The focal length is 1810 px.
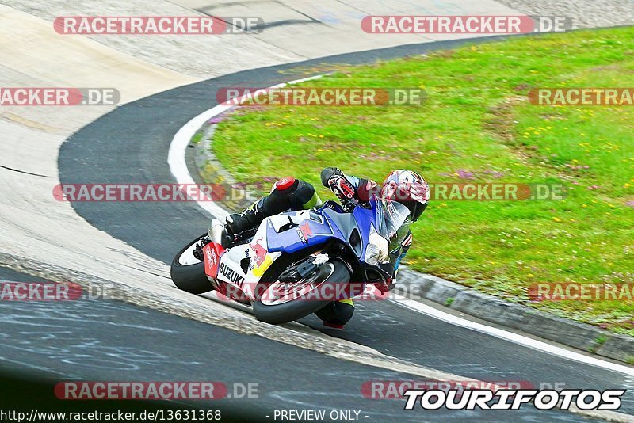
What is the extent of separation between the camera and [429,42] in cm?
5353

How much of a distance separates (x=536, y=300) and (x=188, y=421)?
970cm

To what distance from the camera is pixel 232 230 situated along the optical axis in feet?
55.2

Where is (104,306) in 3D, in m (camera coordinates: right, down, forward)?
(-1.68, 0.75, 14.24)

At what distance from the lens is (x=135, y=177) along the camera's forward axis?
1056 inches

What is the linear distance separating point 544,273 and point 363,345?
554 centimetres

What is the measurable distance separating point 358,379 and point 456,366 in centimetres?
251

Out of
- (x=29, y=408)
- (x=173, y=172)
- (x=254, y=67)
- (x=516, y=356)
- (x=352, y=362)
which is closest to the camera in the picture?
(x=29, y=408)

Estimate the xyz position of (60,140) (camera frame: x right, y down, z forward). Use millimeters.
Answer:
(-4384, -1213, 30906)

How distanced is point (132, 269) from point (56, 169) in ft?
30.1

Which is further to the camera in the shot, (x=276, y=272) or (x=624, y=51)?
(x=624, y=51)

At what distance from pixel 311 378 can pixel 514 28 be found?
4614cm

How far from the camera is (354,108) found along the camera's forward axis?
37469 mm

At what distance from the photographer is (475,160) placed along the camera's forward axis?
30.9 metres

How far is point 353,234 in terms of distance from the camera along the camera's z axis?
49.5 feet

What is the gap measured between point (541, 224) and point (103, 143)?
9.03m

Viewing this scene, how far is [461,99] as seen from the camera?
39406 mm

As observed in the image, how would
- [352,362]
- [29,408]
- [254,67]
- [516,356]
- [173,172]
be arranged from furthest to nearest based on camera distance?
1. [254,67]
2. [173,172]
3. [516,356]
4. [352,362]
5. [29,408]

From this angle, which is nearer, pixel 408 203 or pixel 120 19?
pixel 408 203

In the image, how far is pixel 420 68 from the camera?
44937mm

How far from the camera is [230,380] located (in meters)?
11.8

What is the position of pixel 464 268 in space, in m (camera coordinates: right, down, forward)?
(1.68, 0.65, 20.69)

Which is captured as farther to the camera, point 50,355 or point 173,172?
point 173,172
